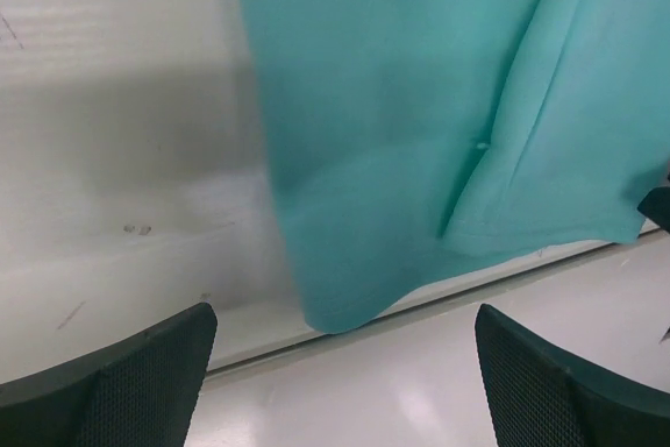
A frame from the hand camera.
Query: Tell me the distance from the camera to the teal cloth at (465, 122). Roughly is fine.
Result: Looks like 0.18 m.
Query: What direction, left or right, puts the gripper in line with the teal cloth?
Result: The teal cloth? right.
